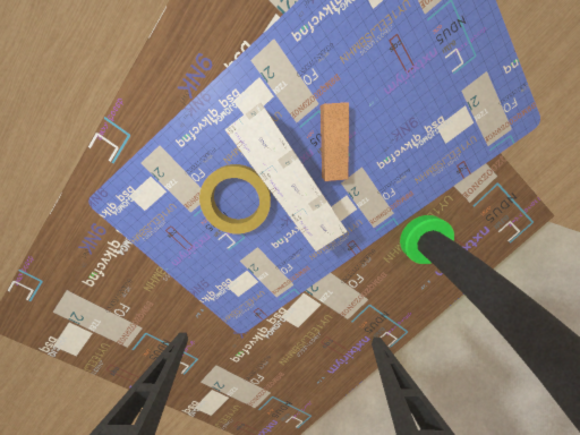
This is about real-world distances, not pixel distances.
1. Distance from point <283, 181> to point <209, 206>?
14.3 centimetres
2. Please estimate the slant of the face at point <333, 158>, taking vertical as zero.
90°
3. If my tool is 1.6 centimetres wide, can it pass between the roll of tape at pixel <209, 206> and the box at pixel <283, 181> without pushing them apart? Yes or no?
no
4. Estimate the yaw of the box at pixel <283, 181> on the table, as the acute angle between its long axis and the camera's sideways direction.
55°
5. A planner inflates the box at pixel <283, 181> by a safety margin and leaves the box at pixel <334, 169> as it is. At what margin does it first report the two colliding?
1.5 centimetres
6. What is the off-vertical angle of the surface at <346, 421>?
0°
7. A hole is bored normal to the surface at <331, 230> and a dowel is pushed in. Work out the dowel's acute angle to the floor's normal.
0°
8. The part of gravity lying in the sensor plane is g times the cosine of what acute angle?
70°
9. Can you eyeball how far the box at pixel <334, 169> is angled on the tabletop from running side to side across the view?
86°
